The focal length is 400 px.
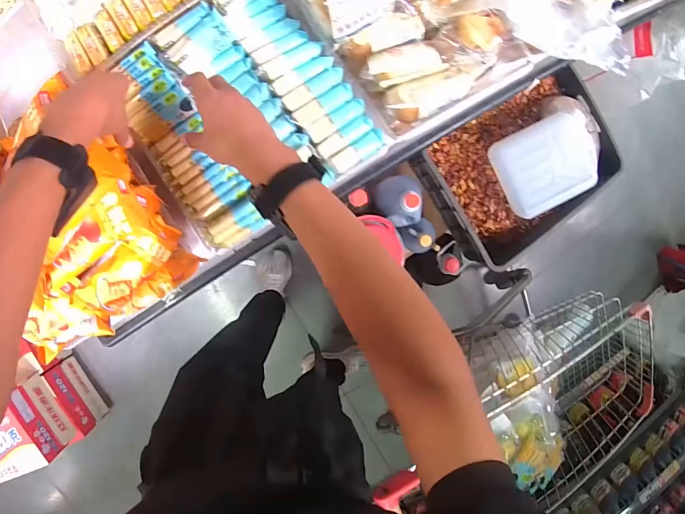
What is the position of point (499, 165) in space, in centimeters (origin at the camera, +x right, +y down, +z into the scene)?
(40.7, -23.1, 94.6)

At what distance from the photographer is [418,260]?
1.162 metres

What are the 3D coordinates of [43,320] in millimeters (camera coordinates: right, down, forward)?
(-374, 77, 398)

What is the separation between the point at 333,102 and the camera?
51.0cm

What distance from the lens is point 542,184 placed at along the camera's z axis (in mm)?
876

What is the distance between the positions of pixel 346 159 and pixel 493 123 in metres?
0.692

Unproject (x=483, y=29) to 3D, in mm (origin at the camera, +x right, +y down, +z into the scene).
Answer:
(222, -323, 486)

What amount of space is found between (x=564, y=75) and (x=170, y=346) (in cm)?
174.0

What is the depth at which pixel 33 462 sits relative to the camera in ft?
2.960

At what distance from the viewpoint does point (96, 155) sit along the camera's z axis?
0.321 meters

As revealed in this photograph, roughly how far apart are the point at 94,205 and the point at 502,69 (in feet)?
2.221

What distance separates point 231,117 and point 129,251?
0.599 feet

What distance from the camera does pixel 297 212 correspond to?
0.320m

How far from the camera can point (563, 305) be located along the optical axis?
1.054m

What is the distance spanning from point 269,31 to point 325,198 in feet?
1.112

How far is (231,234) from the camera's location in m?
0.513

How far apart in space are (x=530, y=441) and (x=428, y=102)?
744 mm

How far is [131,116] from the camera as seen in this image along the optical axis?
44.8 centimetres
